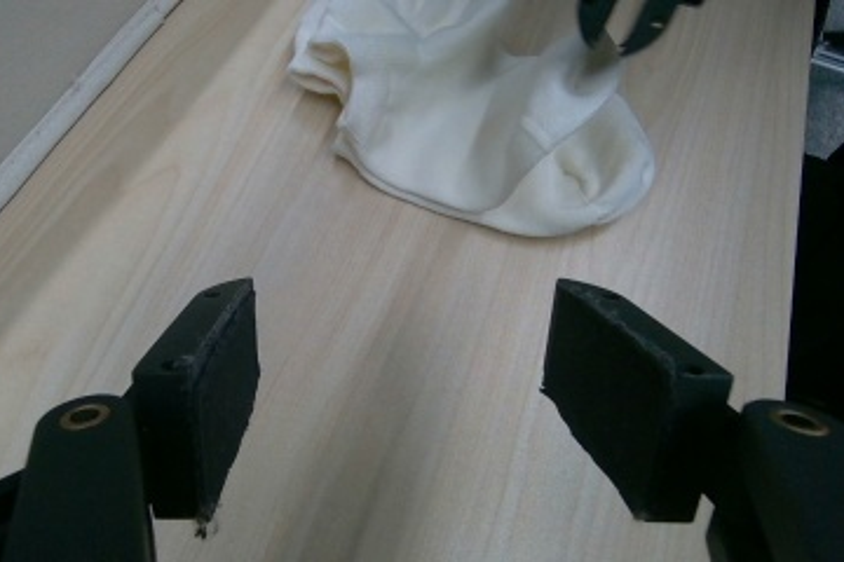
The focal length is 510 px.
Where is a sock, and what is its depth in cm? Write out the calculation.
Pixel: (472, 129)
Opposite edges: (338, 118), (636, 118)
Apparent size = 636 − 338 = 298 px
Actual size ≈ 12.2 cm
Depth = focal length × actual size ÷ apparent size = 510 × 12.2 ÷ 298 = 20.9 cm
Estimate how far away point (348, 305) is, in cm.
18.0
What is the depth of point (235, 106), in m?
0.21
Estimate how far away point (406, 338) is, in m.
0.18
